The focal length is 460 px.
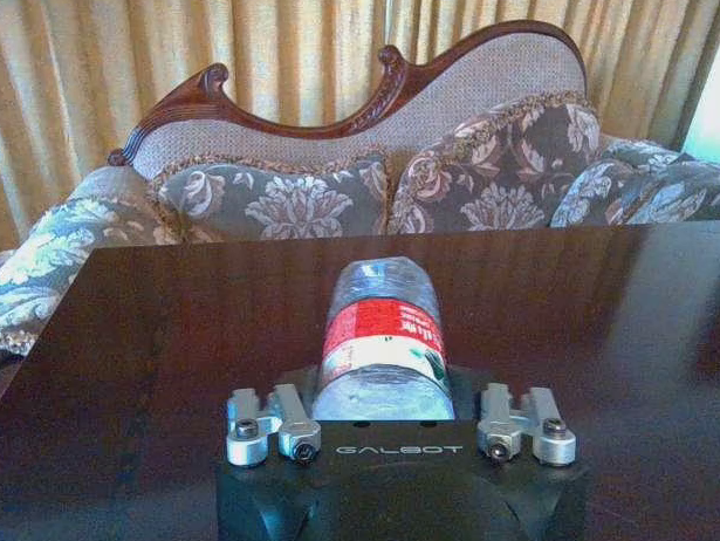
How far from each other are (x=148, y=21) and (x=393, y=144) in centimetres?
106.4

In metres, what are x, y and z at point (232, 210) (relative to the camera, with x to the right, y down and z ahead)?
(-0.355, -0.168, 1.285)

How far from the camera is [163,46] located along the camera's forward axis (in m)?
1.784

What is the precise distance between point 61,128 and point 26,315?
1506 millimetres

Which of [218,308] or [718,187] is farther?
[718,187]

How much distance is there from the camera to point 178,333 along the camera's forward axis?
1.050 ft

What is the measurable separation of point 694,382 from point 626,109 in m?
2.669

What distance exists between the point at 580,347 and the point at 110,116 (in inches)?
80.35

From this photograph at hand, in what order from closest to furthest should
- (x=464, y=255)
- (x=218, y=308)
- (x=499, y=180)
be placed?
(x=218, y=308) → (x=464, y=255) → (x=499, y=180)

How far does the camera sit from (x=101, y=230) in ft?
3.261

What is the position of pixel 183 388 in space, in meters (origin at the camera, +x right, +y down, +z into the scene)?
(-0.102, 0.068, 0.266)

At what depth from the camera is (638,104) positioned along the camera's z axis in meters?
2.458

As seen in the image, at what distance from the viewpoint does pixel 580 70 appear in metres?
1.686

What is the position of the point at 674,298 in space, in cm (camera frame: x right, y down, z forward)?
(26.9, 2.4, 38.9)

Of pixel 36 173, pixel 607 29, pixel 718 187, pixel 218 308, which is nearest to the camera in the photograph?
pixel 218 308

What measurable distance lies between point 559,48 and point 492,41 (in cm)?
25.5

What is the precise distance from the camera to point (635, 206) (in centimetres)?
120.8

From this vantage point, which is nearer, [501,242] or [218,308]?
[218,308]

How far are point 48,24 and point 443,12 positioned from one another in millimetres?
1553

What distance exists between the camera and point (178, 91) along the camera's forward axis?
4.636ft

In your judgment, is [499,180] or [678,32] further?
[678,32]

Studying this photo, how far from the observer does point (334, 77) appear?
1995 millimetres

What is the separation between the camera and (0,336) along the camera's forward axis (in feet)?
2.126
